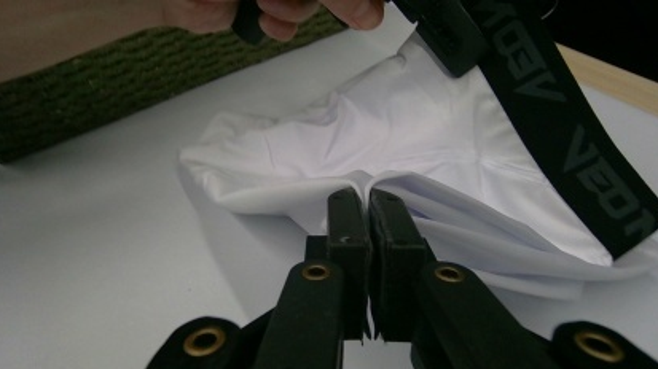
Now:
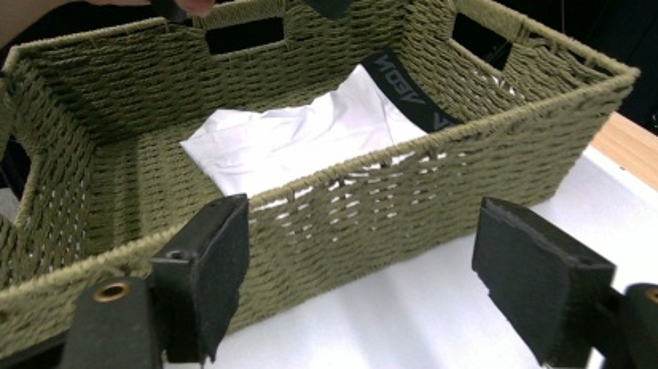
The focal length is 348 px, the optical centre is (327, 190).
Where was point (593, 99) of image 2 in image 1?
out of view
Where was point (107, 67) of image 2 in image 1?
out of view
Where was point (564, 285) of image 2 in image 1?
on the gripper
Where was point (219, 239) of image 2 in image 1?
on the gripper
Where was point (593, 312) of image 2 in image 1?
on the gripper
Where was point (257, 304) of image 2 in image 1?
[138, 78]
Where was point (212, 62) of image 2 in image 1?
out of view
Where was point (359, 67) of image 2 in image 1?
out of view
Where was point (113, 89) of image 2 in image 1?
out of view
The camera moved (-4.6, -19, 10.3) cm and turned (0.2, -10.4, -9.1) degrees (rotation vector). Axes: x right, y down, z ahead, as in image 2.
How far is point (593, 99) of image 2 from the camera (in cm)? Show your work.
In image 1: out of view, so can't triangulate
Estimated depth ≈ 20.2 cm
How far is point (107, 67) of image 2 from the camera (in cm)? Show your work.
In image 1: out of view, so can't triangulate
Estimated depth ≈ 31.9 cm
